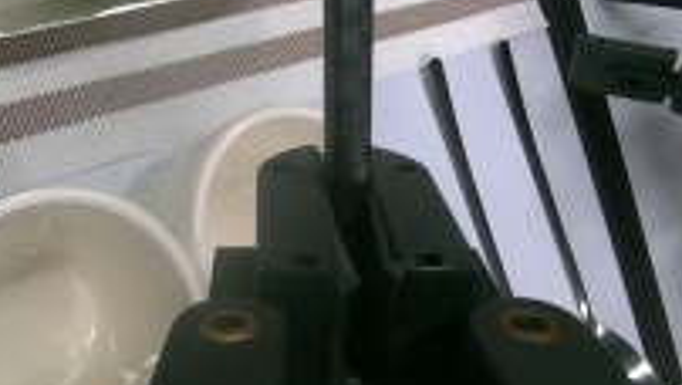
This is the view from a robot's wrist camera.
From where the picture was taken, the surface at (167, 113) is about 23.8 cm away.
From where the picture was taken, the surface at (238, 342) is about 6.9 cm away.
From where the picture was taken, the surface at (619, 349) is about 34.8 cm away.
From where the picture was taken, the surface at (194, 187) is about 17.0 cm away.
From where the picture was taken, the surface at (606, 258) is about 36.3 cm away.
